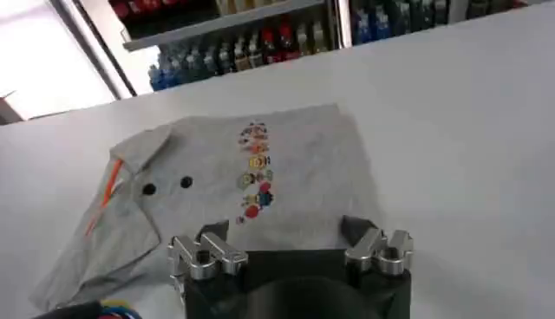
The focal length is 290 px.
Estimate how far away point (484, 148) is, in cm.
27.4
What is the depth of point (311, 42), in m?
1.278
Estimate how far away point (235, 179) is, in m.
0.308
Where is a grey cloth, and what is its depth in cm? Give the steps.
Position in the image: (195, 148)
Edge pixels: (82, 221), (365, 161)
Apparent size = √((365 − 82)² + (221 − 161)²) = 289 px
Physical size ≈ 32.5 cm
Depth = focal length × physical size / apparent size = 290 × 32.5 / 289 = 32.6 cm
